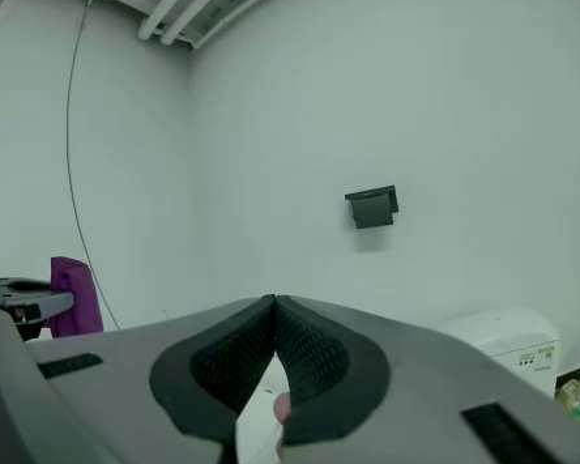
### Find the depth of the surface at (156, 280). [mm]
around 1004 millimetres

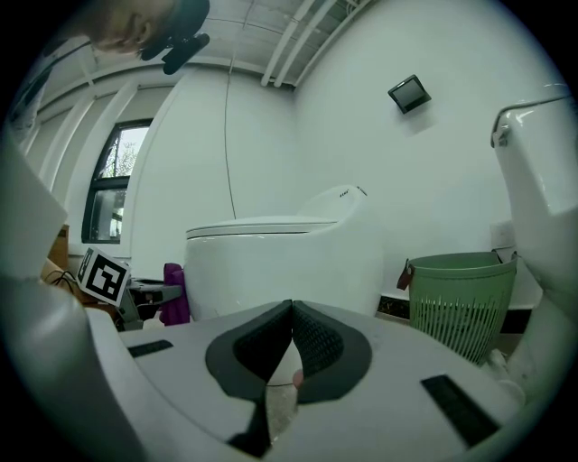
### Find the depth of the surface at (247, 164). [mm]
around 1109 millimetres

